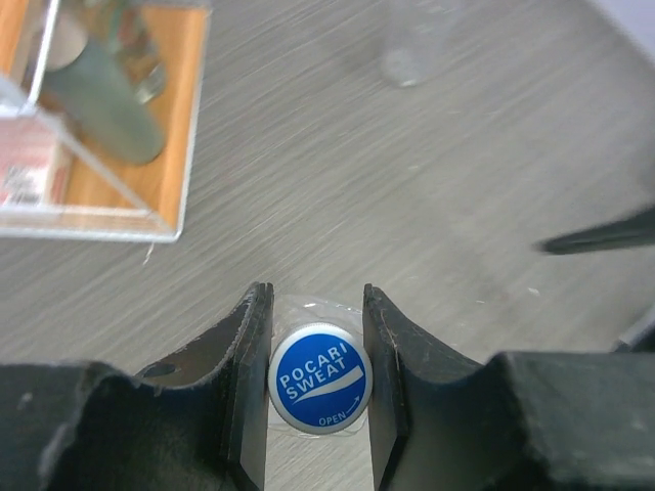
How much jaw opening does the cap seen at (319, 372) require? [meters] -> 0.03 m
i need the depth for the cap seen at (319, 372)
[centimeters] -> 11 cm
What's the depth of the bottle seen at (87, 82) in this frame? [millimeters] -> 318 mm
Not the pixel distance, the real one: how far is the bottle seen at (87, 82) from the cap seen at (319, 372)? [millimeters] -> 329 mm
